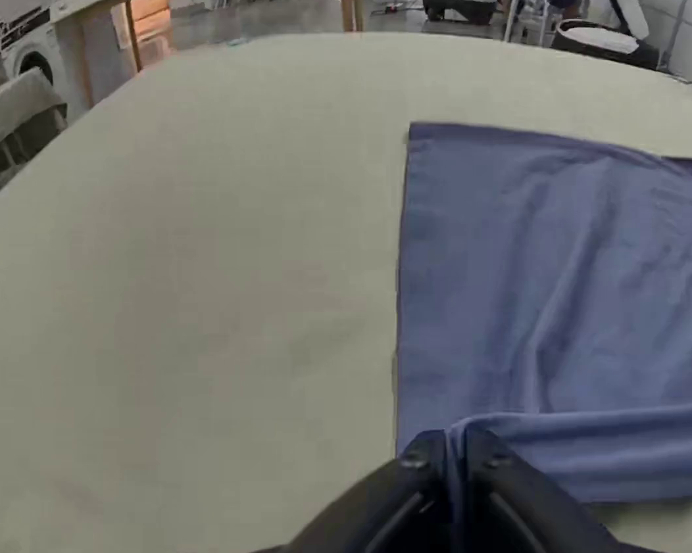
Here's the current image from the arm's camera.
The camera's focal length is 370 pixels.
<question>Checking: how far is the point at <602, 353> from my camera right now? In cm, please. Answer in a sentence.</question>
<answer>Looking through the camera, the point at <602, 353> is about 18.9 cm away.</answer>
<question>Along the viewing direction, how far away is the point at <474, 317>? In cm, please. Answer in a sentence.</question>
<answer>Relative to the camera, the point at <474, 317> sits at a depth of 22.5 cm.</answer>
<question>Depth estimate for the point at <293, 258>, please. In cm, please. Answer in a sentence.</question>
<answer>The camera is separated from the point at <293, 258> by 28.6 cm.</answer>
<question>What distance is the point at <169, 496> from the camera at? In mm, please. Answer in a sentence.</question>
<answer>The point at <169, 496> appears at a camera distance of 175 mm.</answer>
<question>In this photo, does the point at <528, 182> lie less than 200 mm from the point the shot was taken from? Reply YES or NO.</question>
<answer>NO</answer>
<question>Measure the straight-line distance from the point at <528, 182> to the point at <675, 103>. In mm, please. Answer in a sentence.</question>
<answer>The point at <675, 103> lies at a distance from the point at <528, 182> of about 595 mm.</answer>
